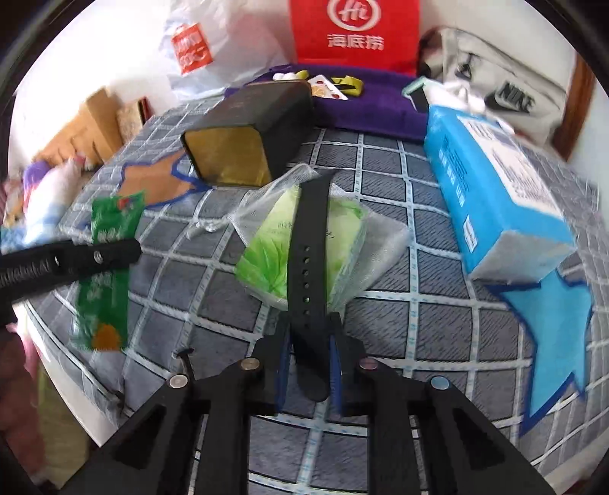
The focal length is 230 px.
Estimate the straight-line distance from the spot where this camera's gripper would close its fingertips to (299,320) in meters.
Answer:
0.03

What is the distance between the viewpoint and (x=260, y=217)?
16.7cm

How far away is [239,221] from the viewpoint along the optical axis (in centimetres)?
16.5

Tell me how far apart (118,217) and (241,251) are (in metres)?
0.10

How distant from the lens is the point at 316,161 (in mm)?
205

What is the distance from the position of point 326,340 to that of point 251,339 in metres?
0.05

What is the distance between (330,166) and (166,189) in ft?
0.55

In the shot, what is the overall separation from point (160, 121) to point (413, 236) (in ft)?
1.51

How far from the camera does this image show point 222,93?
13.68 inches

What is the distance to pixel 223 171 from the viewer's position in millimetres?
183

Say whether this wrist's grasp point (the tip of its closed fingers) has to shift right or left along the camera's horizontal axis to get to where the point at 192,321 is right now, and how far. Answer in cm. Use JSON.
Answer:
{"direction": "left", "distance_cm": 7.3}

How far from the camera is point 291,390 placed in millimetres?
109

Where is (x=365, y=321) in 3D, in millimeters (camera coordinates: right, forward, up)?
(32, 125, -34)

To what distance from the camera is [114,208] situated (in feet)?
0.44

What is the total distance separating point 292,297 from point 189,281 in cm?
8.1

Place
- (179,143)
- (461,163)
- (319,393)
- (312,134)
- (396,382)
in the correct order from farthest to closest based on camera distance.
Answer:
(179,143) → (312,134) → (461,163) → (319,393) → (396,382)

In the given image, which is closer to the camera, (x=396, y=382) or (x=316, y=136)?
(x=396, y=382)

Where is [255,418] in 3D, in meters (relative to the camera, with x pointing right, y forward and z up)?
(-0.028, 0.101, -0.083)

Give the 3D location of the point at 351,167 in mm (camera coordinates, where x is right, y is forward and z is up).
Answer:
(38, 198, 83)

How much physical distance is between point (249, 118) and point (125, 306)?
149 mm

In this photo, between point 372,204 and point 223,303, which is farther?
point 372,204

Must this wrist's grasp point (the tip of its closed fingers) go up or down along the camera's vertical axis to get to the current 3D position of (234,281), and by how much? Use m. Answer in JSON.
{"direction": "up", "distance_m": 0.023}

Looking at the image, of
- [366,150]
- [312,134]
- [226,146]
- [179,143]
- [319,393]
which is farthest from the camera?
[179,143]

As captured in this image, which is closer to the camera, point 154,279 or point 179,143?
point 154,279

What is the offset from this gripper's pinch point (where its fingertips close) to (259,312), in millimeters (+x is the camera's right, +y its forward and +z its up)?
(-30, 2, 6)

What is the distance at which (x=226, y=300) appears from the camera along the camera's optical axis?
13.6 cm

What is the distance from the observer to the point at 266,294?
11.6 cm
